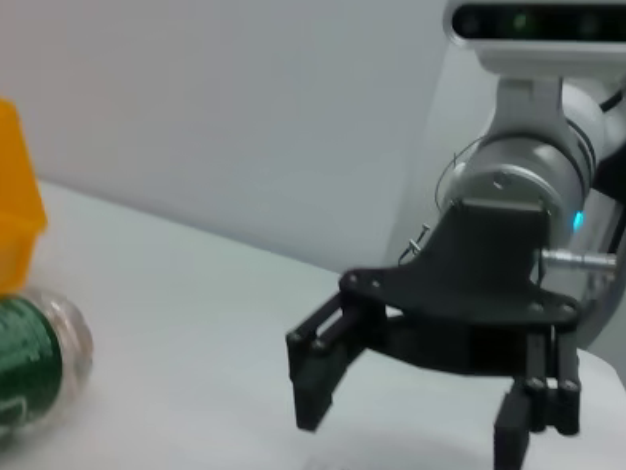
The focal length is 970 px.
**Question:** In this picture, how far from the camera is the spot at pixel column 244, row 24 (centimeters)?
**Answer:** About 79.6 cm.

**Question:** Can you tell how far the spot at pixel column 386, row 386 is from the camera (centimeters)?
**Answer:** About 61.0 cm.

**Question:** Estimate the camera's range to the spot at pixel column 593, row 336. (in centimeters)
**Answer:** About 196.5 cm.

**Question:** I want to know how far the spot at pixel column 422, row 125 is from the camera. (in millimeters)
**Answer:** About 804 mm.

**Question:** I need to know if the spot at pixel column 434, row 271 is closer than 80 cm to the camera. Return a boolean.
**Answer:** True

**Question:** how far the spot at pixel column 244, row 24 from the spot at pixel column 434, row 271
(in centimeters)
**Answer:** About 45.3 cm.

